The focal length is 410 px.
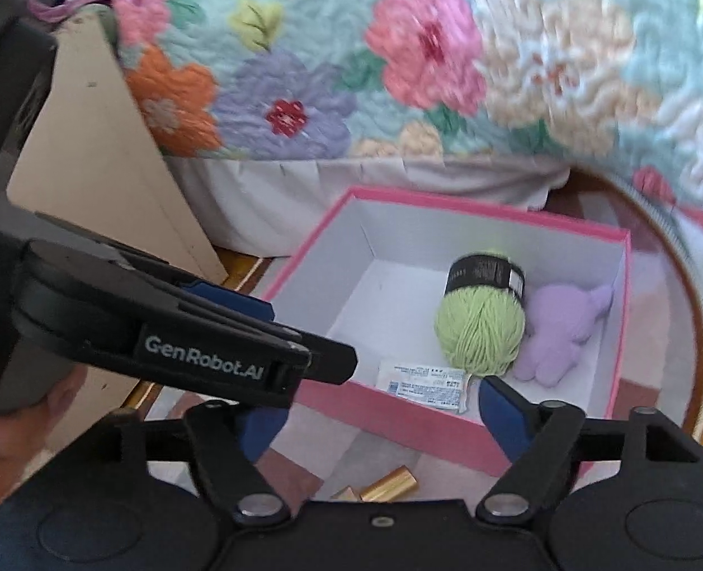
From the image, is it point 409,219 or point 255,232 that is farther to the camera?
point 255,232

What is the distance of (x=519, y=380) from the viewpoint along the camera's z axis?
0.349 m

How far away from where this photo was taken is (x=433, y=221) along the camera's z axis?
0.408m

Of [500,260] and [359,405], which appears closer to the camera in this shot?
[359,405]

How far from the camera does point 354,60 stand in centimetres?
39.9

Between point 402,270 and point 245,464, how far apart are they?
0.419 m

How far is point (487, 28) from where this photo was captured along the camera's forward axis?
264mm

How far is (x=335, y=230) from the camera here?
42.1cm

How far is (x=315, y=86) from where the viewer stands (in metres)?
0.416

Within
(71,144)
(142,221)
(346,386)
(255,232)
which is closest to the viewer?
(346,386)

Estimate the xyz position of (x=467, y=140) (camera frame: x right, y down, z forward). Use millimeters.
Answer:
(116, -149, 398)

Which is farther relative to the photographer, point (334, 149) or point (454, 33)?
point (334, 149)

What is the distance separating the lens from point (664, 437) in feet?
0.222

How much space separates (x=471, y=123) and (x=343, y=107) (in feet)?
0.466

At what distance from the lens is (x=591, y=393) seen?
0.315 m

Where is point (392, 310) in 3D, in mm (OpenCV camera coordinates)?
(44, 27, 446)

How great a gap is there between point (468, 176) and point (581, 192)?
127 mm

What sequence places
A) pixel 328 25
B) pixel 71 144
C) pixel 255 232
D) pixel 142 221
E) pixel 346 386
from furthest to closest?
pixel 255 232 → pixel 142 221 → pixel 328 25 → pixel 71 144 → pixel 346 386

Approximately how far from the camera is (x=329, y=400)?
0.338m

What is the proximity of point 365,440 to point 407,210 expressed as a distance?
0.741 ft

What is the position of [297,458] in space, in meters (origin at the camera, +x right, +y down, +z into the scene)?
(-0.051, 0.159, 0.359)

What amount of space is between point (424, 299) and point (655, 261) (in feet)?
0.799

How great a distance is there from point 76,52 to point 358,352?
0.423 m
